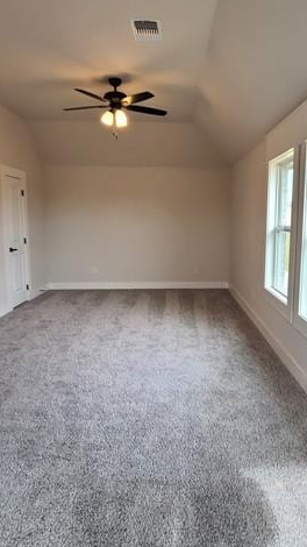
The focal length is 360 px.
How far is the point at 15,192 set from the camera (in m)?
5.51

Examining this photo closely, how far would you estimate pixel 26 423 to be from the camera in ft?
7.97

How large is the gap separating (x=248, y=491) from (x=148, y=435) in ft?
2.34

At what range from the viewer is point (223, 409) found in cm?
245

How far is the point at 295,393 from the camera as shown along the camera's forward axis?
2.57 meters

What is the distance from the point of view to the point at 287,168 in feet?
11.9

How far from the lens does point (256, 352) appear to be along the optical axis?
3.45 metres

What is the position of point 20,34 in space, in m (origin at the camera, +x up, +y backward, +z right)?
(1.99, -3.09, -1.09)

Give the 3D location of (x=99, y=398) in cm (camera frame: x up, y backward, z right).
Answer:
(-93, -272, -39)

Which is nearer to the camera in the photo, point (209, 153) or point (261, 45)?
point (261, 45)

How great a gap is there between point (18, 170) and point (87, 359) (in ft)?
11.0

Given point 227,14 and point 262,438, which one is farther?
point 227,14

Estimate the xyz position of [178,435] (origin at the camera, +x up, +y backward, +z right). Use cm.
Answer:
(-100, -218, 16)

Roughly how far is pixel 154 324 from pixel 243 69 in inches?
117

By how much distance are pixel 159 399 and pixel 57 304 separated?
3454 mm

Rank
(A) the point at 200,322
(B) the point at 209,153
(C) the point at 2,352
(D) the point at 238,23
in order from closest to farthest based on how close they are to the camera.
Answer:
(D) the point at 238,23, (C) the point at 2,352, (A) the point at 200,322, (B) the point at 209,153

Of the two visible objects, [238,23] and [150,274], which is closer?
[238,23]

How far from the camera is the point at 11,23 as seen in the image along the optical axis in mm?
2935

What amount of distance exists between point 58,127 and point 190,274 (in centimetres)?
334

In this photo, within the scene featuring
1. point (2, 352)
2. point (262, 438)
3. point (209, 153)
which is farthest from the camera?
point (209, 153)

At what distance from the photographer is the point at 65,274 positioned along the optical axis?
22.6ft

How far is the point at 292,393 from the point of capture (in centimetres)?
258

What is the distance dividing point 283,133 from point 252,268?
1.92 meters
